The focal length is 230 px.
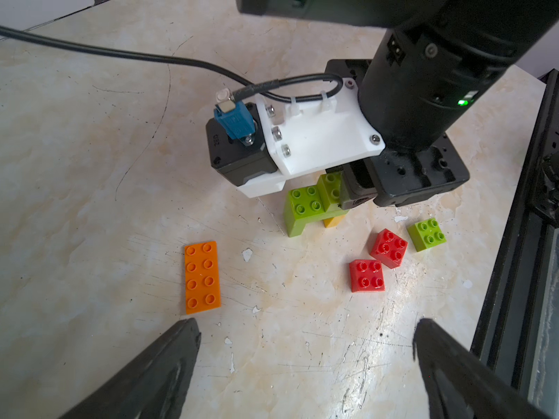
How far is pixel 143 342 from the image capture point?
0.775 feet

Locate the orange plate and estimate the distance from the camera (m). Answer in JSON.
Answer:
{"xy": [202, 276], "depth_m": 0.251}

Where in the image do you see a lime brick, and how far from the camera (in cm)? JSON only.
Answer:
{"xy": [427, 235], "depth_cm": 27.6}

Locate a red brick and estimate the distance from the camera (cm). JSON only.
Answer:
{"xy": [389, 248], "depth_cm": 26.1}

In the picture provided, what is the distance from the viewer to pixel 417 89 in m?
0.104

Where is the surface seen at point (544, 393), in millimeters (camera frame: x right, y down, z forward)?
(289, 189, 234)

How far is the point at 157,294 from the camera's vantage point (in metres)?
0.251

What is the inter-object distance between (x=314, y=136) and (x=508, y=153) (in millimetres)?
440

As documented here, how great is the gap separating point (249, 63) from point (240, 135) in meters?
0.318

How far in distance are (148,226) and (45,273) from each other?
0.093 m

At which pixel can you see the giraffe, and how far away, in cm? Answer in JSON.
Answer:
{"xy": [305, 210], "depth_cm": 23.2}

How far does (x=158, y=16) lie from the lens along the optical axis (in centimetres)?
40.2

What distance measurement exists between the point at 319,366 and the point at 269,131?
221 millimetres

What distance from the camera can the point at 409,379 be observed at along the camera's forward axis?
0.777 feet

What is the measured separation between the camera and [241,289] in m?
0.258

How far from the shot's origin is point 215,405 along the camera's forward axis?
0.222 m

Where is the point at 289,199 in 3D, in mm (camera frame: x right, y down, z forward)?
(12, -10, 238)

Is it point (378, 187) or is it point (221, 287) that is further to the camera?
point (221, 287)

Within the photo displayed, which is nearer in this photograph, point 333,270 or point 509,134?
point 333,270

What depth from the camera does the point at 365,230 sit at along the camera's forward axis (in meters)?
0.292

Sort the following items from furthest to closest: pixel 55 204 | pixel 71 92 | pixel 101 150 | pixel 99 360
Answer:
1. pixel 71 92
2. pixel 101 150
3. pixel 55 204
4. pixel 99 360
